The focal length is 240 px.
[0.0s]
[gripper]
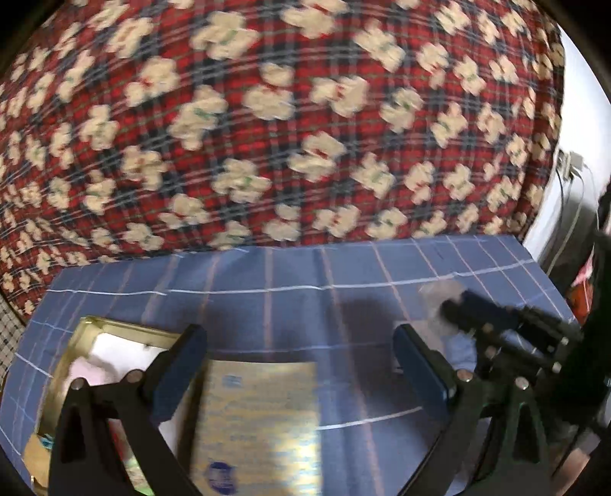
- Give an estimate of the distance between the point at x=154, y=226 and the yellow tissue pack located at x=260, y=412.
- around 31.9 cm
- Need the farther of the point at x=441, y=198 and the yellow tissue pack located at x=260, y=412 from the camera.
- the point at x=441, y=198
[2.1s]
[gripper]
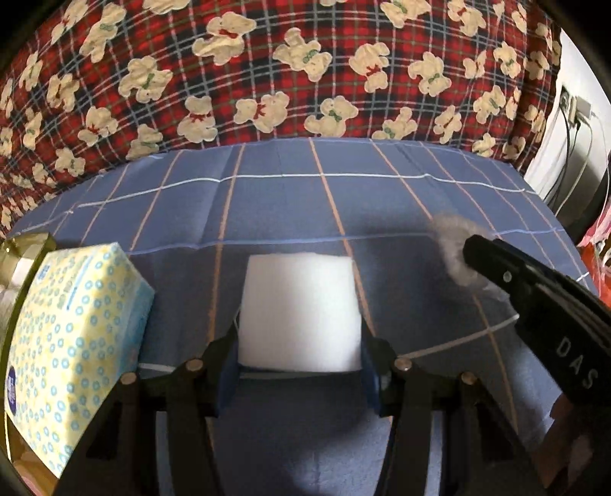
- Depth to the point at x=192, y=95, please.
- around 21.5 cm
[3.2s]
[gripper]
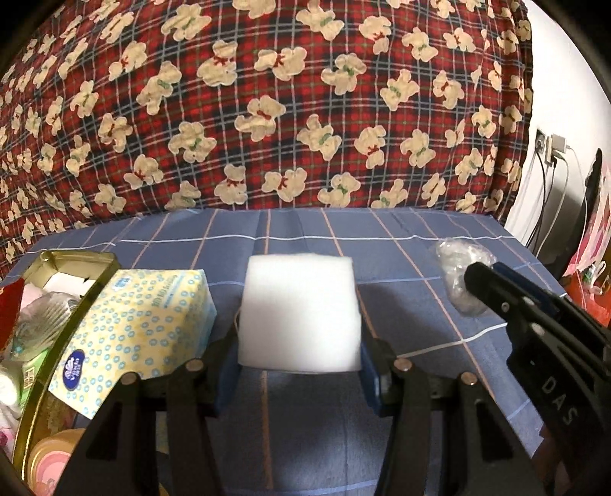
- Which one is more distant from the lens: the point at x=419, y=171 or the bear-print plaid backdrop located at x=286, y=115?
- the point at x=419, y=171
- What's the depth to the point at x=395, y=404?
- around 6.4 cm
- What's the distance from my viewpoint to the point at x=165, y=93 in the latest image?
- around 23.2 cm
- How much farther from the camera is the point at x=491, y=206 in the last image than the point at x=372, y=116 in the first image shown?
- 15.3 cm
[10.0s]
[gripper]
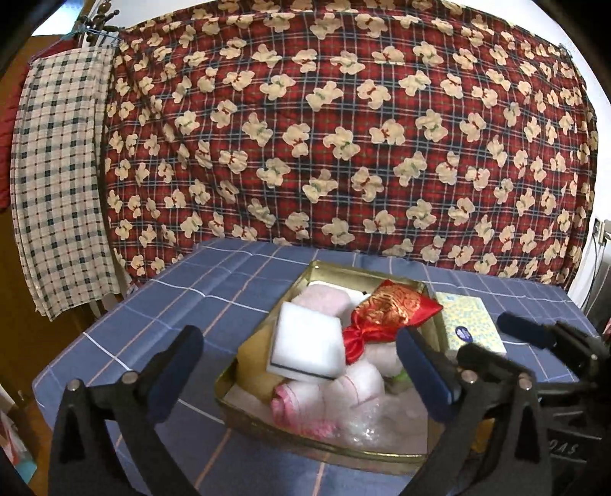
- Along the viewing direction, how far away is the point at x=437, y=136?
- around 38.2 cm
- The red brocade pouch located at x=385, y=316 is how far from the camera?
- around 20.3 cm
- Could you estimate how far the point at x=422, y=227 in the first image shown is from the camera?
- around 40.8 cm
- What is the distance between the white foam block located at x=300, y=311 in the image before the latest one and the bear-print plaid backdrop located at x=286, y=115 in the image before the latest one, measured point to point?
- around 31.0 cm
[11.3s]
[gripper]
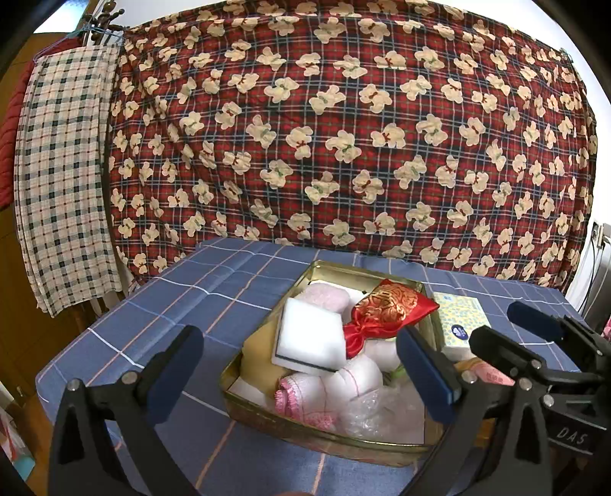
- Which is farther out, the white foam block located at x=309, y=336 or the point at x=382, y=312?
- the point at x=382, y=312
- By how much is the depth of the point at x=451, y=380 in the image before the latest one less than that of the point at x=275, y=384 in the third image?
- 8.4 cm
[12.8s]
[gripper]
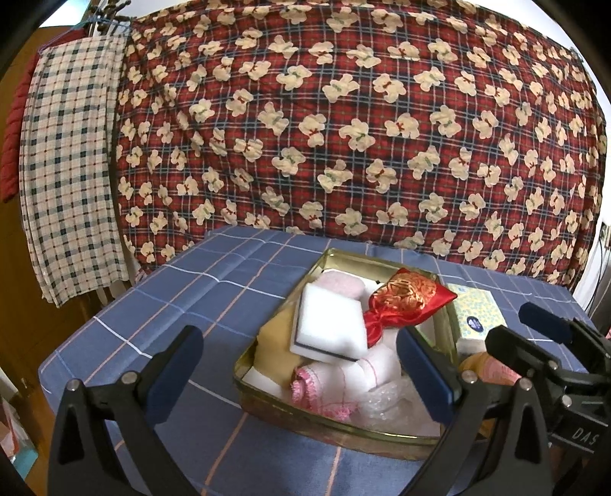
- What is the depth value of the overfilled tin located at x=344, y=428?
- around 13.3 cm
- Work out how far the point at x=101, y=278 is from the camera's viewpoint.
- around 64.5 cm
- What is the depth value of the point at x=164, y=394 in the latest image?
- around 6.3 cm
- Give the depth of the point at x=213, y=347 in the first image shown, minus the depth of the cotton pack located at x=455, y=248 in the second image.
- 13.4 cm
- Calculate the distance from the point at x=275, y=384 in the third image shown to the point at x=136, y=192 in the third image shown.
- around 38.3 cm
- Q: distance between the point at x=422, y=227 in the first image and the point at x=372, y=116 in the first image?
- around 24.3 cm
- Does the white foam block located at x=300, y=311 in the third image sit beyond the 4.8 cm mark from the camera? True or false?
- true
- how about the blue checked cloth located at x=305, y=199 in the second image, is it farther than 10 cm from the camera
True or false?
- true
